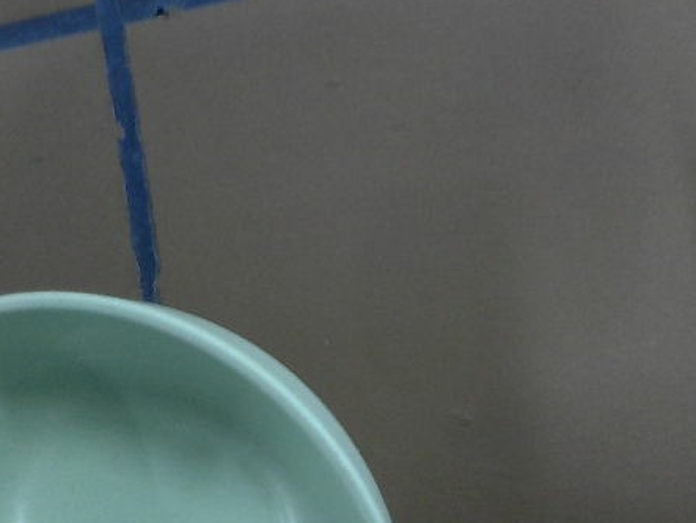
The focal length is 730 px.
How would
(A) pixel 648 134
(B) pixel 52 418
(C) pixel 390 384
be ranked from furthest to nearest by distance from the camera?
(C) pixel 390 384 > (A) pixel 648 134 > (B) pixel 52 418

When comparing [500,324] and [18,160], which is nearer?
[500,324]

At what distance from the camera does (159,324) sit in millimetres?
183

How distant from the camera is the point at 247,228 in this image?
264 mm

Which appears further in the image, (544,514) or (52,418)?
(544,514)

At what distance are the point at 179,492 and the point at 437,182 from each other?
0.422 ft

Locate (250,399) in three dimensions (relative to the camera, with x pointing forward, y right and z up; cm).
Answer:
(19.0, -2.5, -3.6)

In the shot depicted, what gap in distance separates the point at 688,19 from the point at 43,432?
23.3cm

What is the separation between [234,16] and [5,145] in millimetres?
103

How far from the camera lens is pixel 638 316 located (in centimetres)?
24.4

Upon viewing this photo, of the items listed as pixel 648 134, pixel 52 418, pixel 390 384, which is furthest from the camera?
pixel 390 384

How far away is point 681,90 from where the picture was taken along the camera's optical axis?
23.7cm

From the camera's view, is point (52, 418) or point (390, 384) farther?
point (390, 384)

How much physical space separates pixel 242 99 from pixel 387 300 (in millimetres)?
89

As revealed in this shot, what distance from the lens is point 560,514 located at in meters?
0.25

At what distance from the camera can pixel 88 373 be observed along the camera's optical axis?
190 mm

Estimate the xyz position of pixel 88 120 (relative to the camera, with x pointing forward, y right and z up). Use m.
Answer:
(0.271, -0.098, 0.054)

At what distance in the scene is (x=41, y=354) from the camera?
0.19m

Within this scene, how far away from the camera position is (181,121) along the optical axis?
265 millimetres

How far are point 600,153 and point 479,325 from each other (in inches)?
2.80

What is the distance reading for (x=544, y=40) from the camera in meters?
0.24

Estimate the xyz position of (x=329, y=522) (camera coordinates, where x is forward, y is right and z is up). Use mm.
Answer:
(190, -5, -67)

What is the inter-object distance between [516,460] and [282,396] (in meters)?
0.10
